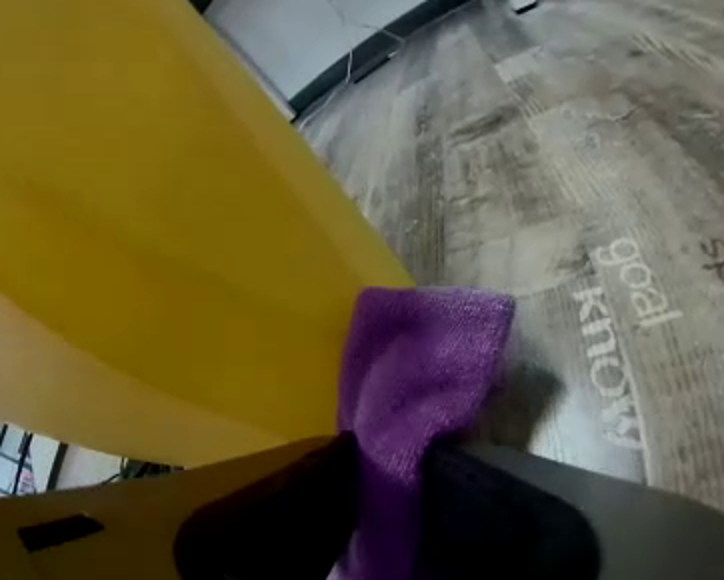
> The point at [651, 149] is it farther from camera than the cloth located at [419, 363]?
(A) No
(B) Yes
B
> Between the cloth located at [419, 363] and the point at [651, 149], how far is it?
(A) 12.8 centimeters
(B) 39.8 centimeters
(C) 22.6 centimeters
C
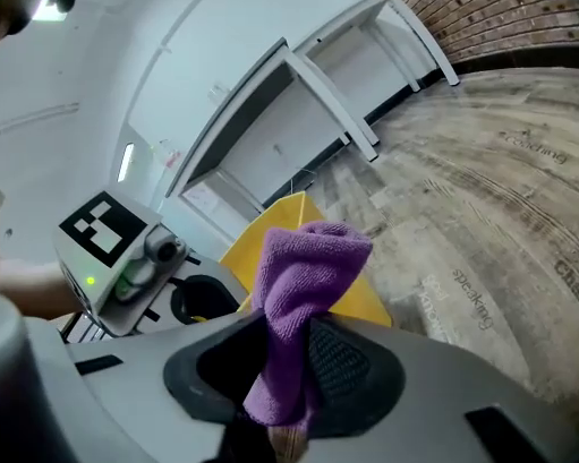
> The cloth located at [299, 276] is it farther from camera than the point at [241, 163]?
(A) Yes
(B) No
B
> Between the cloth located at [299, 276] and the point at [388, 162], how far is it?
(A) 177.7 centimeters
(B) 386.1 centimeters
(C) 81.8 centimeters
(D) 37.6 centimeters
C
